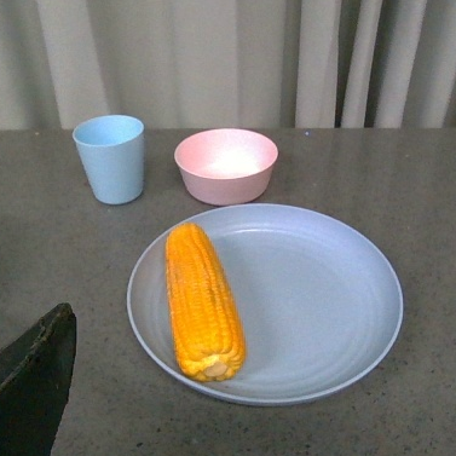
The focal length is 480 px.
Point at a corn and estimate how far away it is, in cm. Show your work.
Pixel: (211, 348)
Opposite edges: (169, 306), (233, 297)
Span in pixels = sqrt((233 - 169)^2 + (306 - 297)^2) = 65 px
Real span ≈ 4.9 cm
Depth = focal length * real span / span in pixels = 480 * 4.9 / 65 = 36.2 cm
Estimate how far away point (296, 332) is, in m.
0.386
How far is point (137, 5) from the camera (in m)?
0.644
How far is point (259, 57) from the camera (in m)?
0.666
